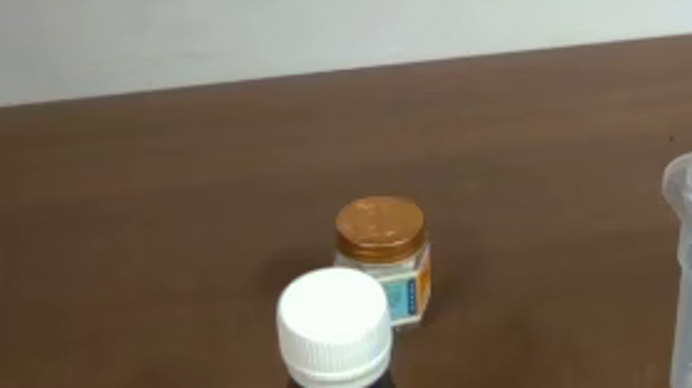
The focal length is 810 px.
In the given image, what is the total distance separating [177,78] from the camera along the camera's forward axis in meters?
0.63

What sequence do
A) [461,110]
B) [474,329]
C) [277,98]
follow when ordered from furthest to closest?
[277,98] > [461,110] > [474,329]

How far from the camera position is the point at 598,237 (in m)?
0.42

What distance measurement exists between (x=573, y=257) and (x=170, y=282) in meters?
0.21

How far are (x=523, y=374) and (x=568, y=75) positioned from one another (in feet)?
1.02

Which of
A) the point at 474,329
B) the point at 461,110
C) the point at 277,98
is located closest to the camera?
the point at 474,329

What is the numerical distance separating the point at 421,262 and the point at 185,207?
18.0cm

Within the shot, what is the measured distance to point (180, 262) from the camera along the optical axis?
1.423 ft

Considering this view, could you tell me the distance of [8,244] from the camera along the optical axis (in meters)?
0.46

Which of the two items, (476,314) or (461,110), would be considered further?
(461,110)

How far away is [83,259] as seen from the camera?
0.44 metres

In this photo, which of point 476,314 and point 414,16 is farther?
point 414,16

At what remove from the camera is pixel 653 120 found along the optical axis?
0.52 metres

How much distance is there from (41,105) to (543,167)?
38.0cm

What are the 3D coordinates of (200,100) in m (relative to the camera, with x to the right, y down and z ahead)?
(-0.107, -0.070, 0.608)

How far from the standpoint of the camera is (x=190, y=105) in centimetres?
60.1

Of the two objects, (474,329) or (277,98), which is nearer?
(474,329)

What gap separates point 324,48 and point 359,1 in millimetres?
46

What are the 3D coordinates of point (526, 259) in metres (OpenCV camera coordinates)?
(0.092, 0.033, 0.408)

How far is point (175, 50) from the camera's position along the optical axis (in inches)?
24.28

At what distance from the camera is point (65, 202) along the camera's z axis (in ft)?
1.63

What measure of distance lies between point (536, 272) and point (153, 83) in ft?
1.17

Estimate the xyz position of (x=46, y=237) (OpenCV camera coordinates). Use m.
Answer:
(-0.168, 0.024, 0.465)
